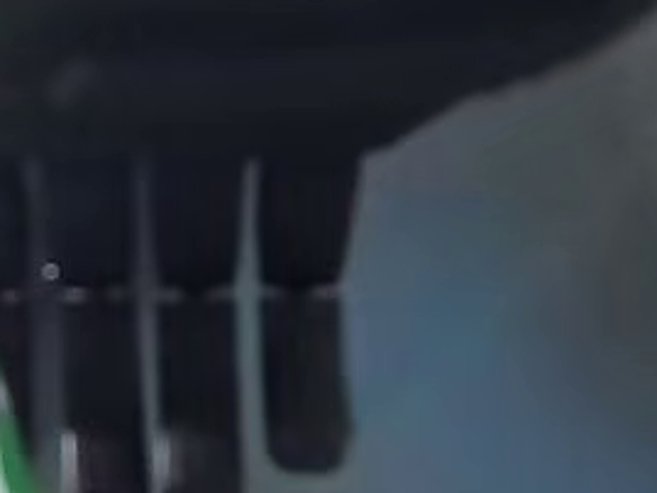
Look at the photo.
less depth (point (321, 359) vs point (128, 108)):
point (128, 108)
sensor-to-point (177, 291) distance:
115 mm
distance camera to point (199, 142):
68 mm
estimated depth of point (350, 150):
77 mm
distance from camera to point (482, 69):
66 mm
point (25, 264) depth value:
106 mm
